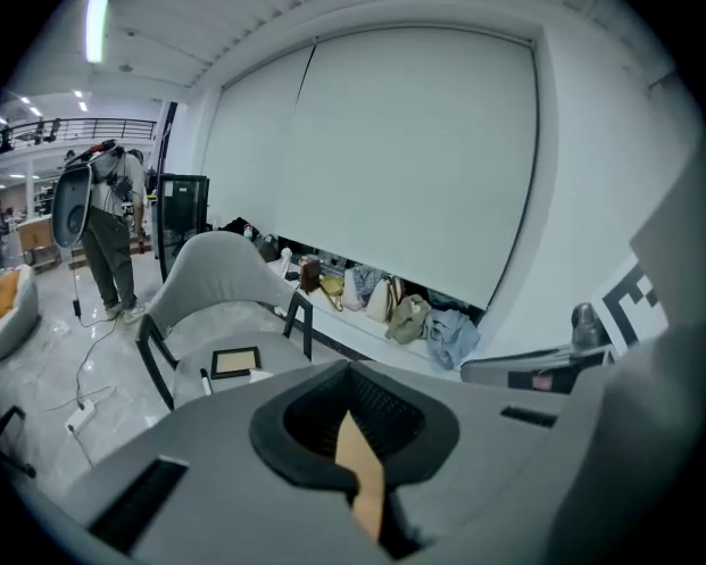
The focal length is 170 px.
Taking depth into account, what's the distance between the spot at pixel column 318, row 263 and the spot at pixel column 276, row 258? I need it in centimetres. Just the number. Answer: 55.9
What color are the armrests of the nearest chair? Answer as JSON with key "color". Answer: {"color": "black"}
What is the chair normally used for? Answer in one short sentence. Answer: It is used for sitting on.
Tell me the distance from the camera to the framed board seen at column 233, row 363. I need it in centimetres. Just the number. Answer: 45.0
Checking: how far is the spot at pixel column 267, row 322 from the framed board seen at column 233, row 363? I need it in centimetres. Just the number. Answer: 91.6
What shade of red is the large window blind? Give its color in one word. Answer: White
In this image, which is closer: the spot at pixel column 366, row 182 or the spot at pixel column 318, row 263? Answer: spot at pixel column 366, row 182
